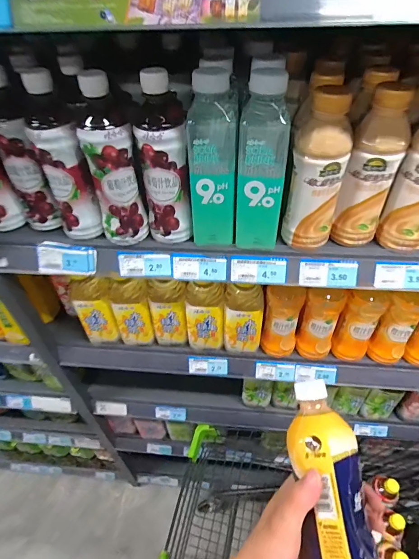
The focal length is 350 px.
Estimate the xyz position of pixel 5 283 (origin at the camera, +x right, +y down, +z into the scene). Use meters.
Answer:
(-0.346, 0.007, 0.585)

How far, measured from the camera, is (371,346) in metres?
0.659

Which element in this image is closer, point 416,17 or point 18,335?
point 416,17

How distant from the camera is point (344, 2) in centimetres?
28.4

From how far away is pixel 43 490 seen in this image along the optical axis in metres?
1.523

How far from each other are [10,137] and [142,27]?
262 mm

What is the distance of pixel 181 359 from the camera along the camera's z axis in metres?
0.717

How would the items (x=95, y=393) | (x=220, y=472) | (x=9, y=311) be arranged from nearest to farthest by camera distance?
(x=9, y=311)
(x=95, y=393)
(x=220, y=472)

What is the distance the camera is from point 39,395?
0.944 metres

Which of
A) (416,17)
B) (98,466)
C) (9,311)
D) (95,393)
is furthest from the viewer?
(98,466)

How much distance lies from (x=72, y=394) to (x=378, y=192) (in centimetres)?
87.3

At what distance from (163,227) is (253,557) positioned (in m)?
0.380

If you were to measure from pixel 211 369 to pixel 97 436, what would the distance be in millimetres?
623

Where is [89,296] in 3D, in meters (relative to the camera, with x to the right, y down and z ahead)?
(-0.212, 0.030, 0.611)

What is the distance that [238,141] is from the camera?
39.5 cm

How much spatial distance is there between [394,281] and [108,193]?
0.404 meters

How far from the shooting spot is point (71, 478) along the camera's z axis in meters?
1.484

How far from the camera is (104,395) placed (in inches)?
37.72

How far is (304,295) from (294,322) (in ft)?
0.212

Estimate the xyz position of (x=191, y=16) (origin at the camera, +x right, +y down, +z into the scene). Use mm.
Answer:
(-15, -219, 288)

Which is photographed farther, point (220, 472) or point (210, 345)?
point (220, 472)

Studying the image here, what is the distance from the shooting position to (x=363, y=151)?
40.3 cm

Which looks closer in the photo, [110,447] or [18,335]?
[18,335]
